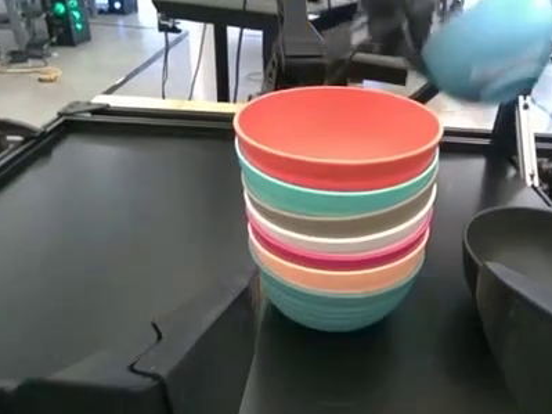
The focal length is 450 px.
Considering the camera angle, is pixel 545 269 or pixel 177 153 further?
pixel 177 153

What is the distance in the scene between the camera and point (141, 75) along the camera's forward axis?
4.035 meters

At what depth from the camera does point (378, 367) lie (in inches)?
13.88

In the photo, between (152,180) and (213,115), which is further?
(213,115)

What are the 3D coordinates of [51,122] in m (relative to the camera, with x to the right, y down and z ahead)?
(-0.346, -0.132, 0.743)

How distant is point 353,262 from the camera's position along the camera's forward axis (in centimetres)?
30.9

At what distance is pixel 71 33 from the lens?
189.17 inches

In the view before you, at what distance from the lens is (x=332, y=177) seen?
272mm

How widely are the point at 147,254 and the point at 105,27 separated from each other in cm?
588.0

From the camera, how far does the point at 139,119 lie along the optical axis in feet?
2.534

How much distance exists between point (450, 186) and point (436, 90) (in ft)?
0.574

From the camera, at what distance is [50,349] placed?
0.376 meters

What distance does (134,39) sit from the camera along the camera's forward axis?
5216mm

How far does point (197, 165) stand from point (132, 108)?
240mm

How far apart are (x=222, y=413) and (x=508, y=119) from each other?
0.753 m

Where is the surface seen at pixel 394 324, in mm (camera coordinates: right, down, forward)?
(107, 106, 392)

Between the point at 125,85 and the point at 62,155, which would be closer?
the point at 62,155
